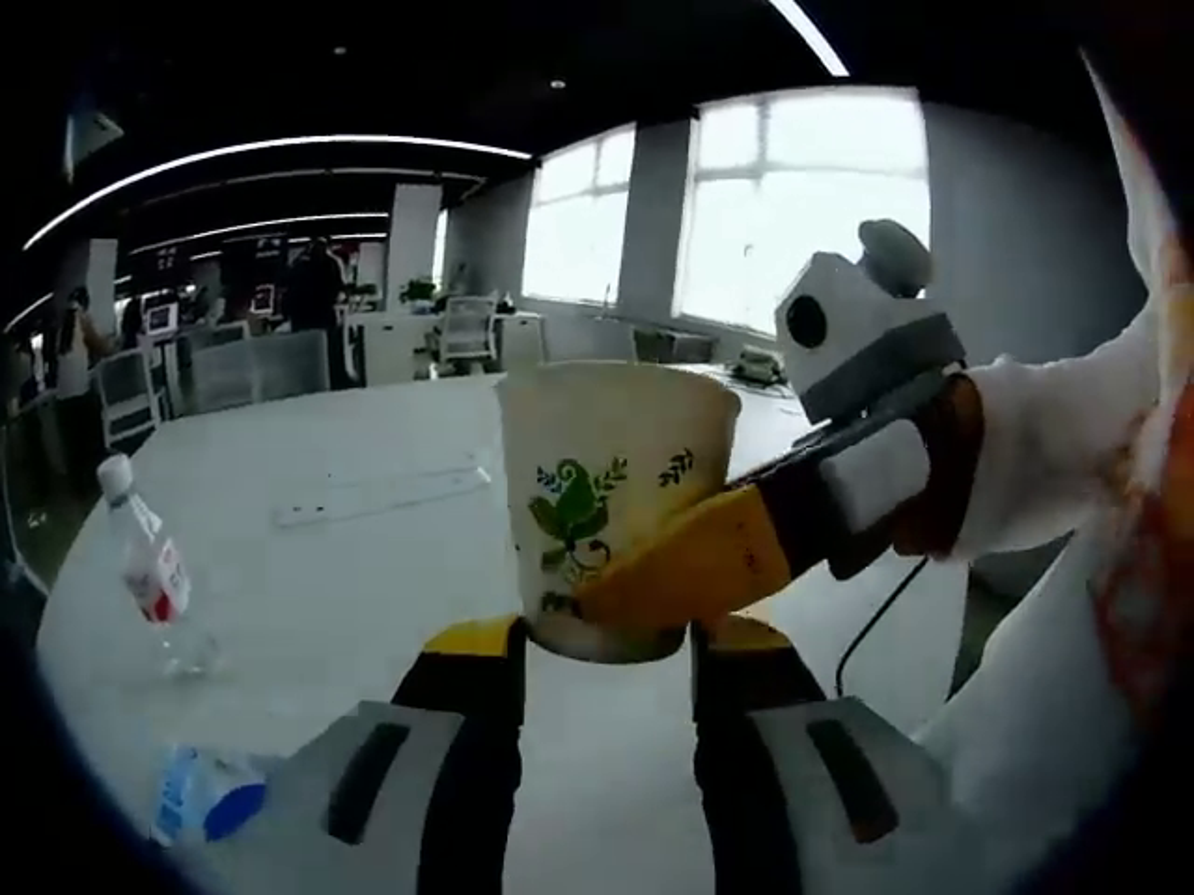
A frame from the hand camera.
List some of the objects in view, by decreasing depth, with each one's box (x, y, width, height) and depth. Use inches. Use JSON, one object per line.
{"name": "green potted plant", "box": [399, 278, 38, 24], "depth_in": 122.1}
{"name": "office chair", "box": [438, 296, 60, 77], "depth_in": 120.8}
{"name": "office chair", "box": [248, 330, 82, 73], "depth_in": 31.2}

